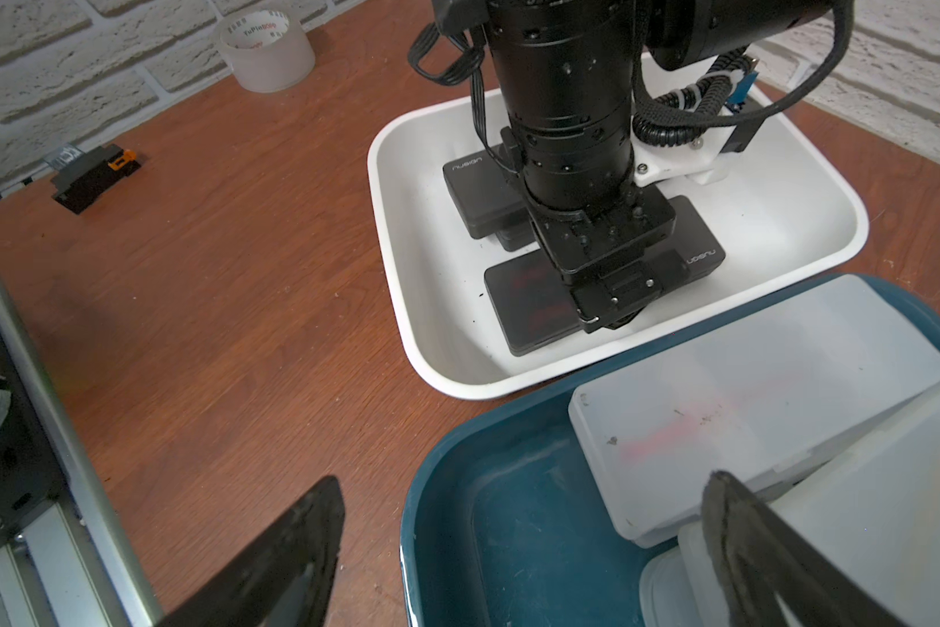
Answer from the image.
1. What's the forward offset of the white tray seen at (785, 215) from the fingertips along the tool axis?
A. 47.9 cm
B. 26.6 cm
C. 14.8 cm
B
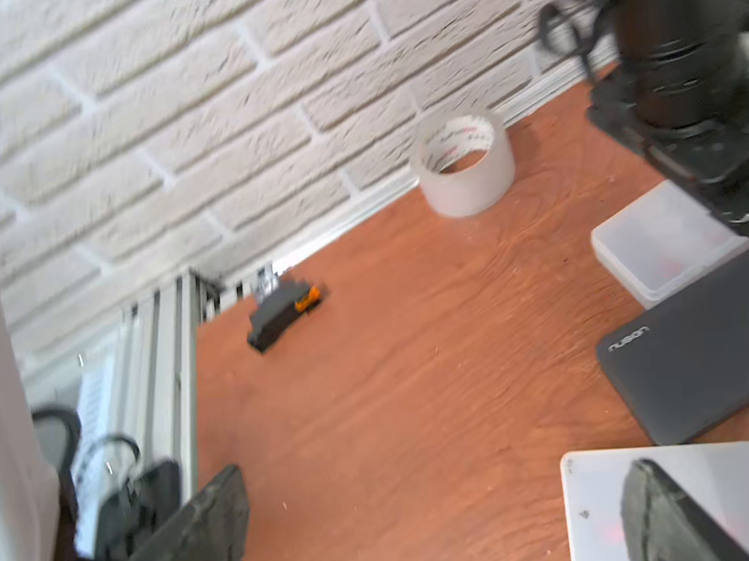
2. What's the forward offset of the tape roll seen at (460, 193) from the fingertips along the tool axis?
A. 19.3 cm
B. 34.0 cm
B
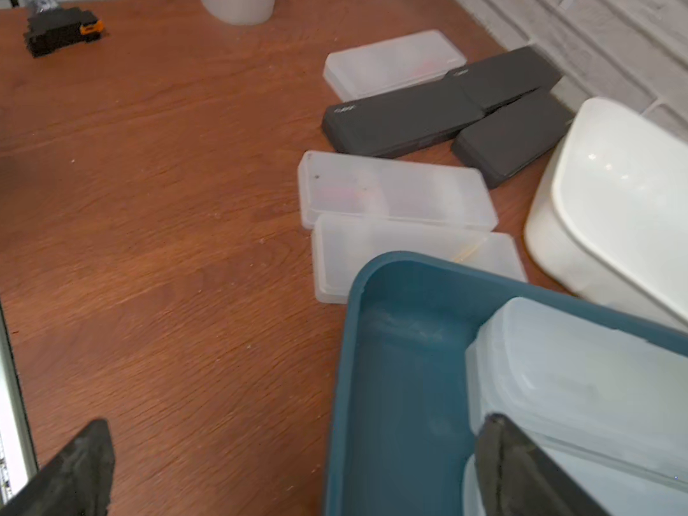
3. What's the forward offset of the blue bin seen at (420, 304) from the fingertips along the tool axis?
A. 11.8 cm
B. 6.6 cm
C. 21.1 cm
C
